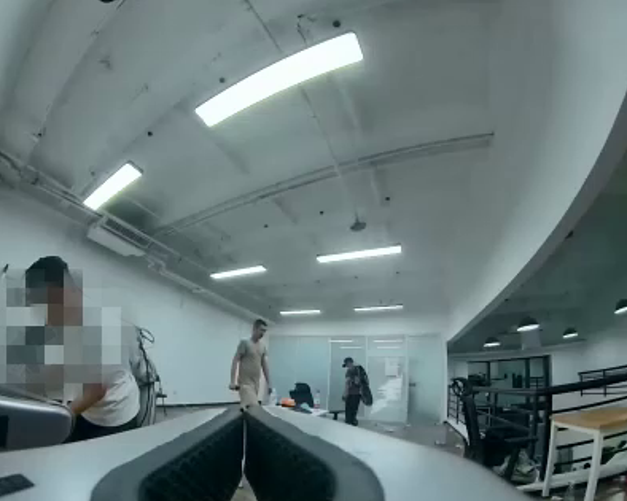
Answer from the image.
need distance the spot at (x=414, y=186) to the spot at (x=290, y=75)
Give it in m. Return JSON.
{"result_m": 2.65}
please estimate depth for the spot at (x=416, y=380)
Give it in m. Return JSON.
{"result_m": 5.92}
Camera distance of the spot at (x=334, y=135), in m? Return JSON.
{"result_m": 2.65}
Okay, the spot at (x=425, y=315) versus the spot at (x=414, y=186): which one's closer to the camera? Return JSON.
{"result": "spot at (x=414, y=186)"}
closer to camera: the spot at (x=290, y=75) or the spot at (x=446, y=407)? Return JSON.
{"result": "spot at (x=290, y=75)"}
